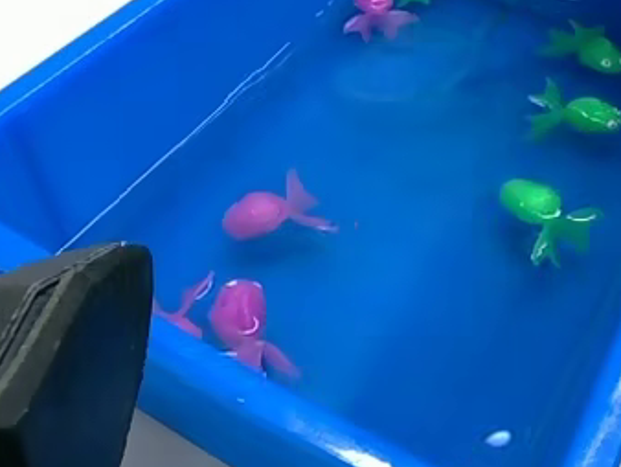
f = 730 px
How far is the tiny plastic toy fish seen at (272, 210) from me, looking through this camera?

25.5 centimeters

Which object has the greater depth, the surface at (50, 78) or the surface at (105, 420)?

the surface at (50, 78)

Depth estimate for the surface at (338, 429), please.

14.1 centimeters

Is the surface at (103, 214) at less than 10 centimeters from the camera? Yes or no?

no

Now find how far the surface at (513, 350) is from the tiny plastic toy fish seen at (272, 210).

9.4 centimeters

